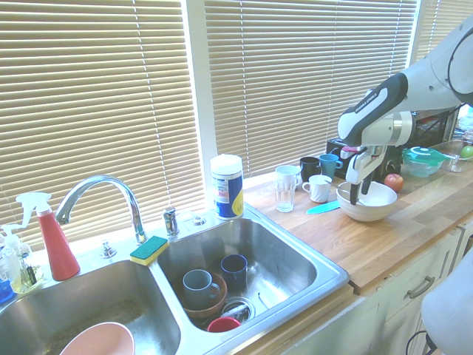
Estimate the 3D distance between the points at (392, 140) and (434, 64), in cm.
25.0
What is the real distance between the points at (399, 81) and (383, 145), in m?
0.216
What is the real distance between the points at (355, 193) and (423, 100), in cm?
40.2
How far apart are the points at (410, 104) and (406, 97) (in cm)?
1.6
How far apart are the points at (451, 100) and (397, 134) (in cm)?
20.0
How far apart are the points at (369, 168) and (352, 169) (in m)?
0.093
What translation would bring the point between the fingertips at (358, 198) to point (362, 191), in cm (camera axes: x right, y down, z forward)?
2.3, -2.3, 2.5
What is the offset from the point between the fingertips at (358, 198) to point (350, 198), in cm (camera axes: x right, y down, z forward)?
-4.2, -0.3, -3.8
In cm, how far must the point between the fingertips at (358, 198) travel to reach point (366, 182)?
5.9
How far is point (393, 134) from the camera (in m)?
0.686
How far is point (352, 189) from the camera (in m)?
0.871
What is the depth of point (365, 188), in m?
0.946
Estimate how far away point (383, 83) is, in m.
0.567
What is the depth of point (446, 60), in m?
0.448
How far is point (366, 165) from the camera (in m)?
0.839
